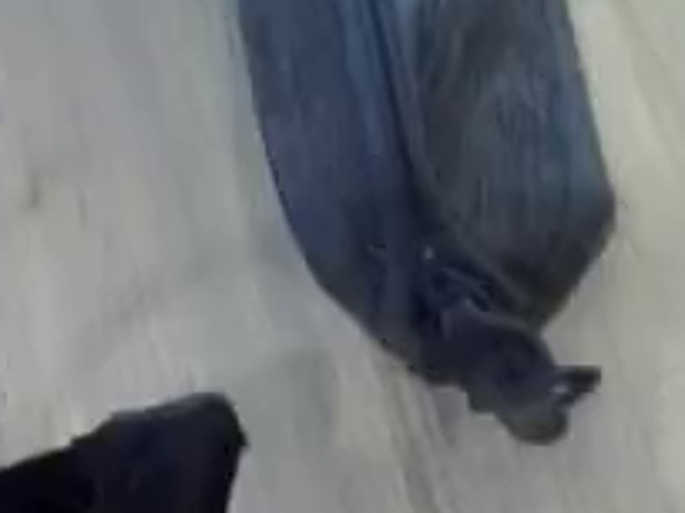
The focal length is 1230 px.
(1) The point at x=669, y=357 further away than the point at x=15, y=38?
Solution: no
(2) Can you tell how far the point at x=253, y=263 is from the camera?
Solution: 0.329 metres
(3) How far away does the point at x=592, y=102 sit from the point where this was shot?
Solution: 0.333 metres
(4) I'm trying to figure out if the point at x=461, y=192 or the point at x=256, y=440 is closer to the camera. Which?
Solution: the point at x=461, y=192
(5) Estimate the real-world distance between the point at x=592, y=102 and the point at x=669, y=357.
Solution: 0.076 metres
